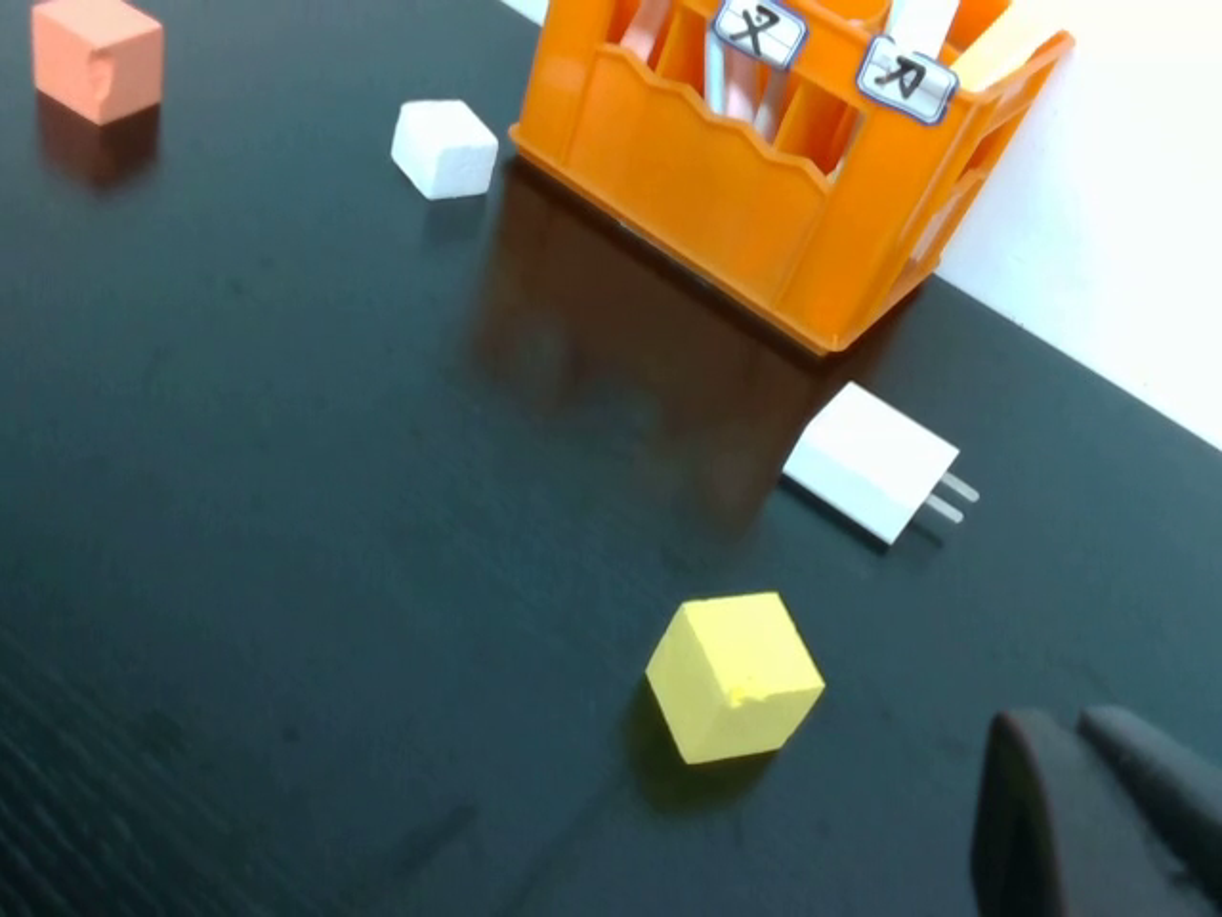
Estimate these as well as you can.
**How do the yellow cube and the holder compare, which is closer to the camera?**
the yellow cube

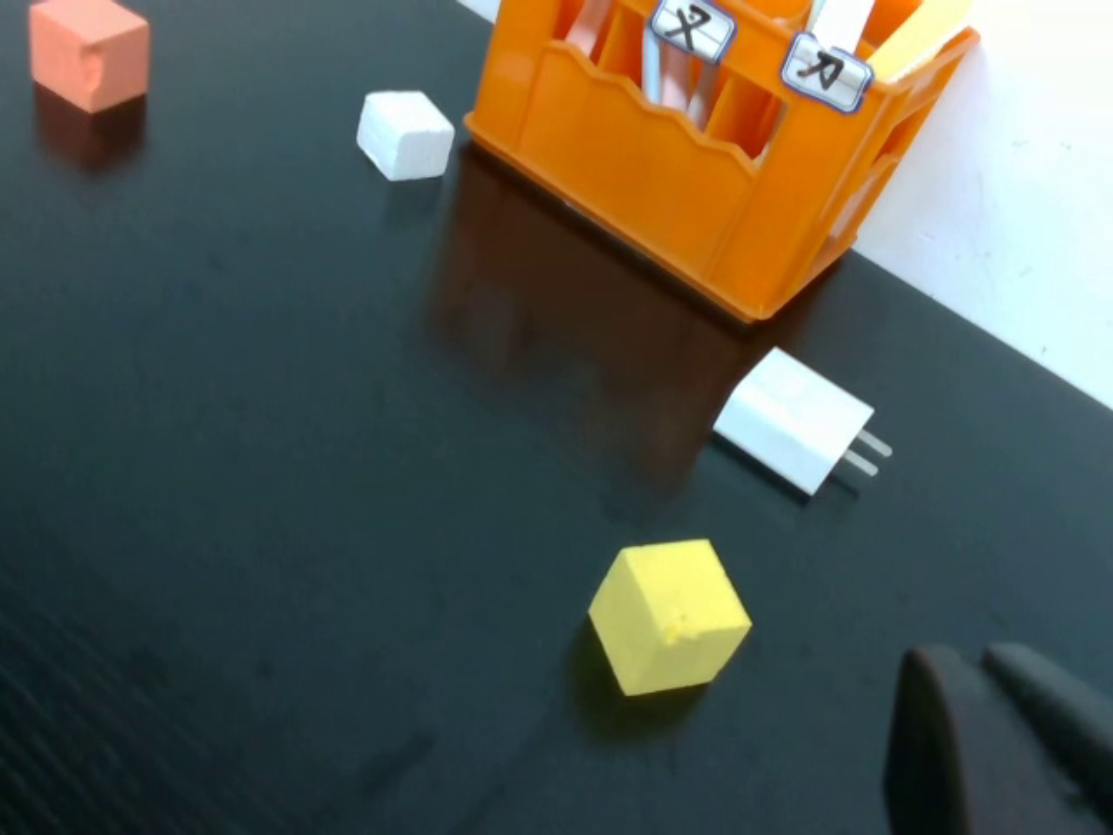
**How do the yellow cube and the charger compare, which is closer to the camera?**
the yellow cube

